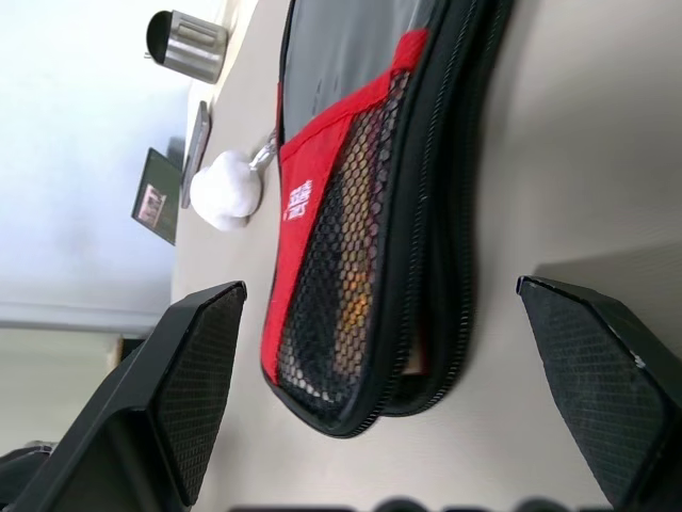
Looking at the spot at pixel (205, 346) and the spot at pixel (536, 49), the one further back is the spot at pixel (536, 49).
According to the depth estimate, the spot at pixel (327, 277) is fourteen centimetres from the camera.
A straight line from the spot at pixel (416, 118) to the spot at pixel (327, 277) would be six centimetres long.
